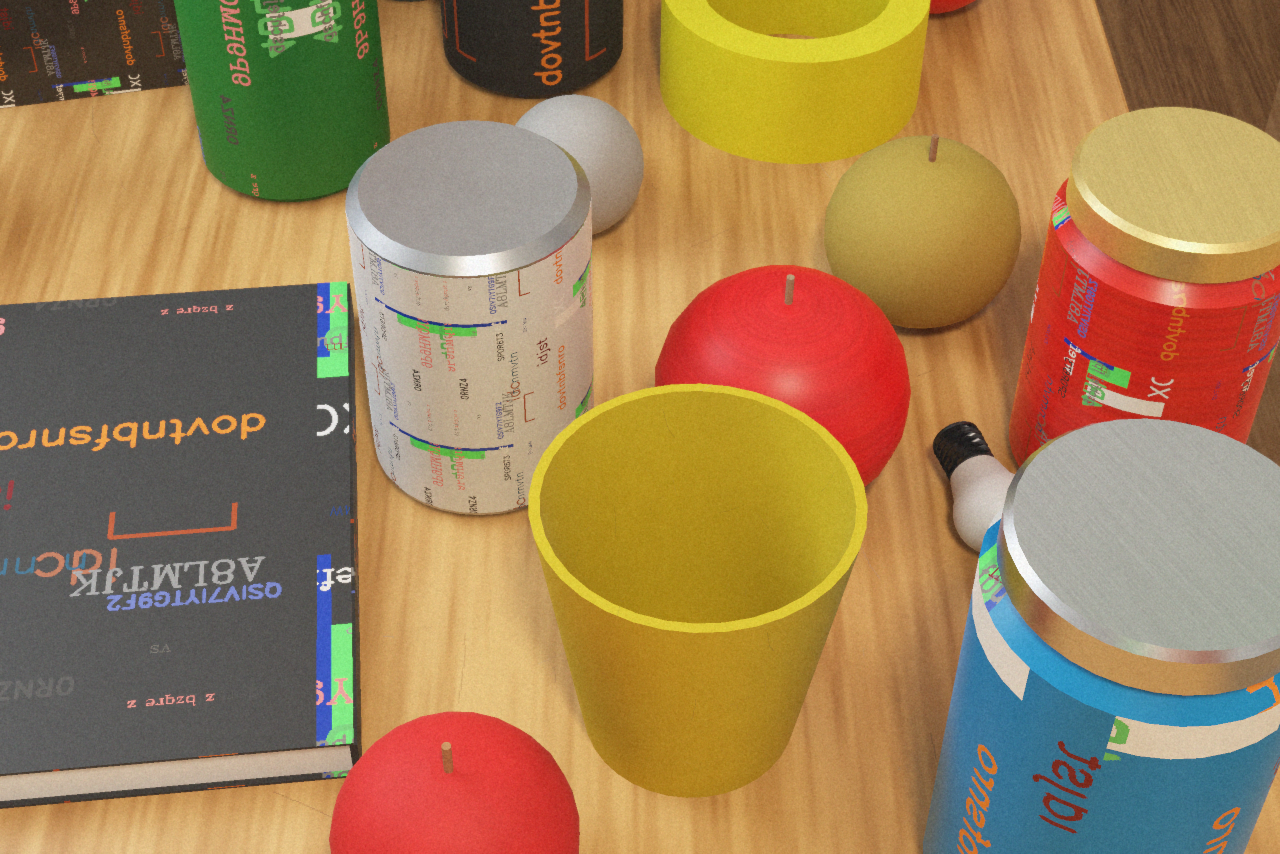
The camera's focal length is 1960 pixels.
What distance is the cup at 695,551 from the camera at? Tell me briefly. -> The cup at 695,551 sits 58.9 cm from the camera.
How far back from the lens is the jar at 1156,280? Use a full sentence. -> Relative to the camera, the jar at 1156,280 sits at a depth of 57.0 cm.
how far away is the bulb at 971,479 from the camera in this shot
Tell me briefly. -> The depth of the bulb at 971,479 is 62.7 cm.
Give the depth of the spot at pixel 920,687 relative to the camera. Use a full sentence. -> The distance from the camera to the spot at pixel 920,687 is 59.6 cm.
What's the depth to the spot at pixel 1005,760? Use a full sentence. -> From the look of it, the spot at pixel 1005,760 is 46.8 cm from the camera.
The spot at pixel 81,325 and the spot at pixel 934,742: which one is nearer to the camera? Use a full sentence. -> Of the two, the spot at pixel 81,325 and the spot at pixel 934,742, the one nearest the camera is the spot at pixel 934,742.
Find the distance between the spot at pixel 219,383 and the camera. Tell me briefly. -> The depth of the spot at pixel 219,383 is 66.4 cm.
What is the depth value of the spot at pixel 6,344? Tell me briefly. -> The depth of the spot at pixel 6,344 is 67.7 cm.
